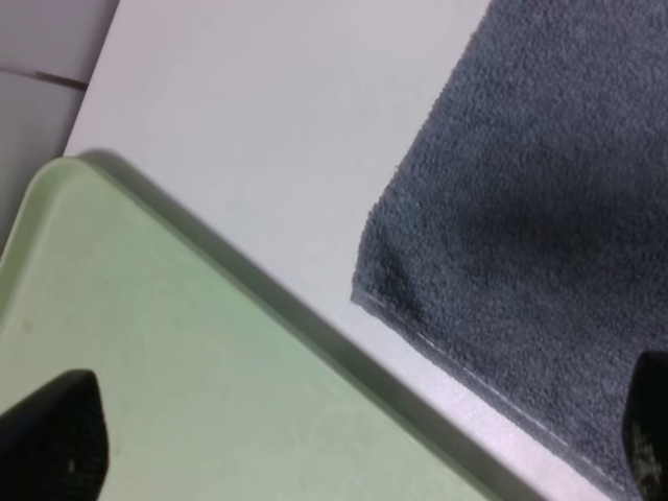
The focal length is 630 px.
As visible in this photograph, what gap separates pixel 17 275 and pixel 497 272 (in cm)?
26.2

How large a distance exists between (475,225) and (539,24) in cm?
6.6

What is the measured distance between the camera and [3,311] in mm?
353

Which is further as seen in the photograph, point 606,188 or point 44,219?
point 44,219

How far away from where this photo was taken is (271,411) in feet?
0.90

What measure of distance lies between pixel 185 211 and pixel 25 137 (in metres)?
0.09

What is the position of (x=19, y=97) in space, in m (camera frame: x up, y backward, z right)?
(0.069, -0.295, -0.145)

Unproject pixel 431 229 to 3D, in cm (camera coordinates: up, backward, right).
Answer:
(0.7, -22.0, 3.3)

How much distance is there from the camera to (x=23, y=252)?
13.31 inches

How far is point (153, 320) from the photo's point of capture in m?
0.30

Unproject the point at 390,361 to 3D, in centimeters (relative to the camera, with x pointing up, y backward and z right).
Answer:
(-4.4, -24.9, 2.2)

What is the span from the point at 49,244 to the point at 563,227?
0.26 meters

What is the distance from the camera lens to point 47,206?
33.0cm

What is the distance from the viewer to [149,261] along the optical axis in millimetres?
302

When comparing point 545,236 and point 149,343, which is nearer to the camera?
point 545,236

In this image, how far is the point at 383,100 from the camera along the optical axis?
24.2cm

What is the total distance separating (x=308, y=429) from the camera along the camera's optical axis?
0.876 ft

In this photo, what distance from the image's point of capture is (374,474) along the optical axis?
9.96 inches

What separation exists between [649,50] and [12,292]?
1.060ft

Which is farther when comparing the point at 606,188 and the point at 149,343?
the point at 149,343

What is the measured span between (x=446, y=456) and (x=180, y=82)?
19.7 centimetres
